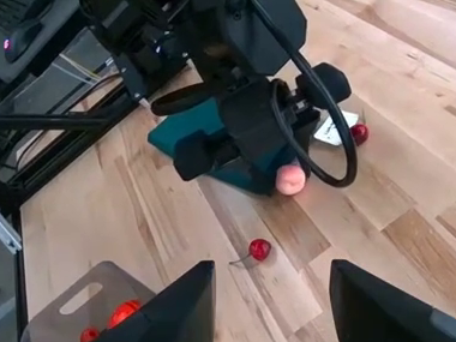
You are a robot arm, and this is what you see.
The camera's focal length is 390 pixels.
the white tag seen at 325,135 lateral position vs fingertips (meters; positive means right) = +0.087
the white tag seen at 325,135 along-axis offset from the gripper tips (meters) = 0.362
